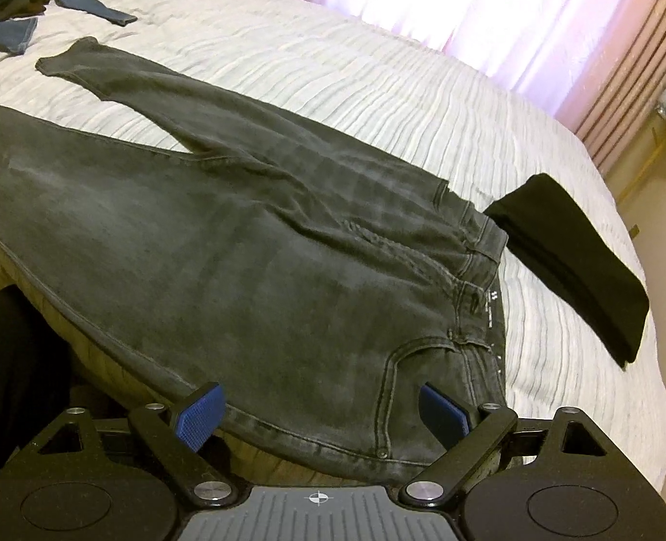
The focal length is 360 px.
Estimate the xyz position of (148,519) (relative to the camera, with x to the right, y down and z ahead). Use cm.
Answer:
(-3.0, 4.0, 4.2)

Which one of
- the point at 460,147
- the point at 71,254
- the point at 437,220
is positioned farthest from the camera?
the point at 460,147

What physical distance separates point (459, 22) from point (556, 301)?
5.589 feet

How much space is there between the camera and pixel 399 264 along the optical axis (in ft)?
1.12

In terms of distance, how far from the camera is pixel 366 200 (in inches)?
15.94

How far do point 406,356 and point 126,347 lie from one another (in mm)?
221

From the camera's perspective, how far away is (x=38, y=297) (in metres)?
0.25

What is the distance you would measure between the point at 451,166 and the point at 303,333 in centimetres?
44.5

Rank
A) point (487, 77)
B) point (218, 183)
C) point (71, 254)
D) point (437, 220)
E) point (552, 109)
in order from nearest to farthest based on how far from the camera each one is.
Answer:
1. point (71, 254)
2. point (218, 183)
3. point (437, 220)
4. point (487, 77)
5. point (552, 109)

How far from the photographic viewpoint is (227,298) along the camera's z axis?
26.6 cm

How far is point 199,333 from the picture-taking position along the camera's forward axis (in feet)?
0.81

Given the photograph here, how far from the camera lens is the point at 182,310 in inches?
10.02

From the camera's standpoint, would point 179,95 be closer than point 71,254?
No

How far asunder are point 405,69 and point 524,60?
111.0 centimetres

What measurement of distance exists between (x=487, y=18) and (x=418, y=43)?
0.63m

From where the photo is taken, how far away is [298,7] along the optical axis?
3.615ft

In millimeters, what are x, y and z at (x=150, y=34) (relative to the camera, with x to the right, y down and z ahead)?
(-422, -576, 647)

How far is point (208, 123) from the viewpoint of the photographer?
41.6 centimetres

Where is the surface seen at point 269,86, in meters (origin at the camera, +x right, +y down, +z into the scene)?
(-0.107, -0.324, 0.570)

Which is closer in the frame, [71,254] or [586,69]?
[71,254]

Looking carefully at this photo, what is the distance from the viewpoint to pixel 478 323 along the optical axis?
35.3 centimetres

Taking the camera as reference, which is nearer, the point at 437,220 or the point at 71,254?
the point at 71,254

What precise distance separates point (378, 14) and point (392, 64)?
41.74 inches
